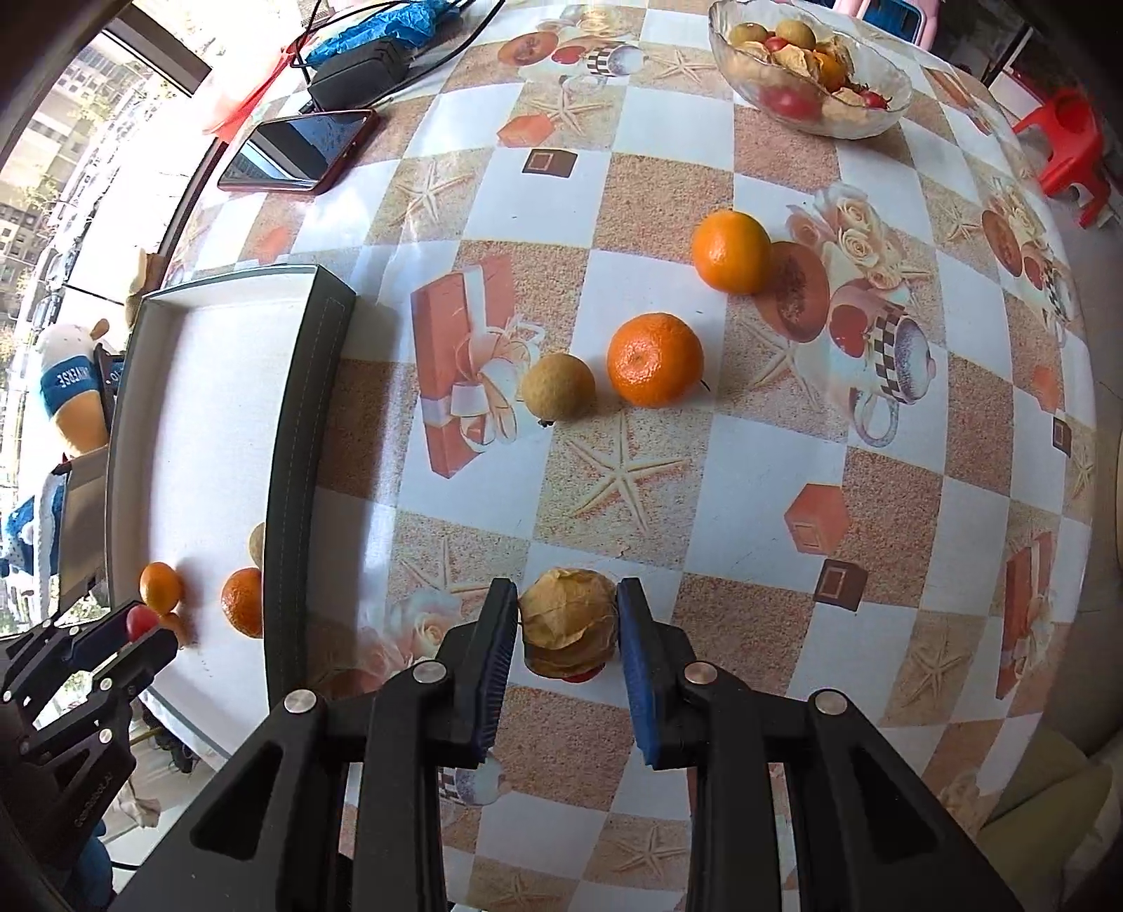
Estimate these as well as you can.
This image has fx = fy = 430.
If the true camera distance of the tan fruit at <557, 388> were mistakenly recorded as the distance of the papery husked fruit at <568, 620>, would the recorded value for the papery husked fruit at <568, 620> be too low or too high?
too high

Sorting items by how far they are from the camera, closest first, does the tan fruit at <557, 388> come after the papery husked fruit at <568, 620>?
yes

